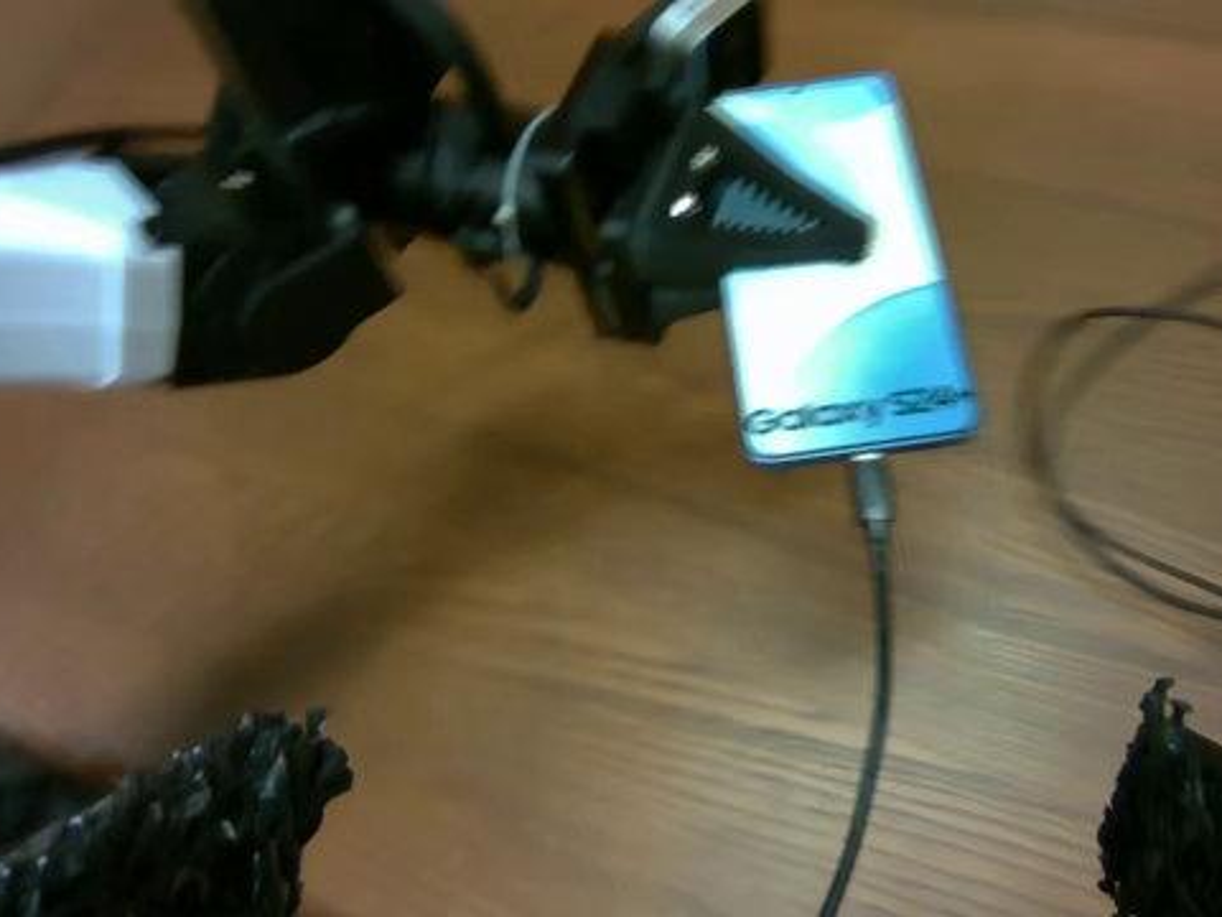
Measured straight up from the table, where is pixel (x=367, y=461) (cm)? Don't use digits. Zero centimetres
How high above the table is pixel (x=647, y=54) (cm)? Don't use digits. Twenty-seven centimetres
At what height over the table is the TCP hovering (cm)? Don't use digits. Thirty-six centimetres
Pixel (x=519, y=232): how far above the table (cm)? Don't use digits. Twenty-five centimetres
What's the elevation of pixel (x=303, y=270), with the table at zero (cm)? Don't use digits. Twenty-six centimetres
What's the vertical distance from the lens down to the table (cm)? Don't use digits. Forty-six centimetres
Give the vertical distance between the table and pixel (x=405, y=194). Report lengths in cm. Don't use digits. Twenty-five centimetres
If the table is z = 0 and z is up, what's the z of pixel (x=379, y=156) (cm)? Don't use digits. Twenty-seven centimetres
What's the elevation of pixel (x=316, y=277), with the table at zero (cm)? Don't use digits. Twenty-six centimetres
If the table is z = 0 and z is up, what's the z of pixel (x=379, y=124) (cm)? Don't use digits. Twenty-eight centimetres
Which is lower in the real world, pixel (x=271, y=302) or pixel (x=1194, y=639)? Pixel (x=1194, y=639)
